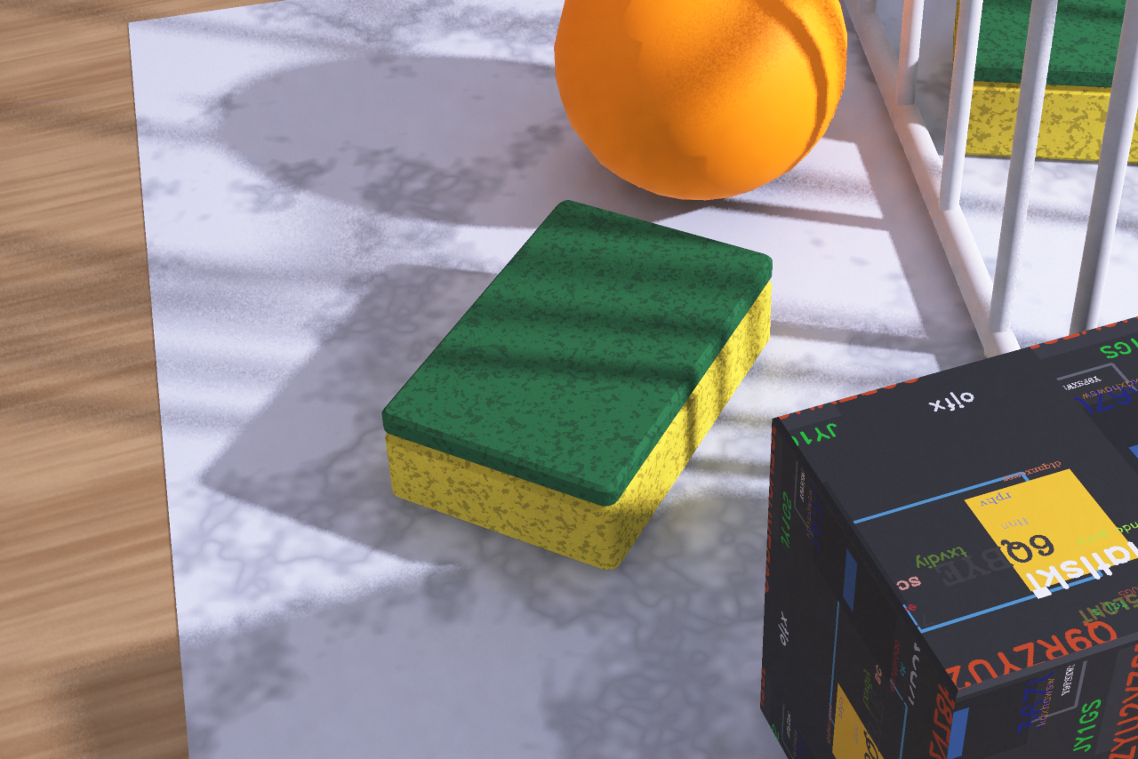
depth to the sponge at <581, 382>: 420 millimetres
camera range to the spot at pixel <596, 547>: 408 millimetres
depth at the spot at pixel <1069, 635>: 292 millimetres
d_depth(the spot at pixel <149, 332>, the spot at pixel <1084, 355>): 141 millimetres
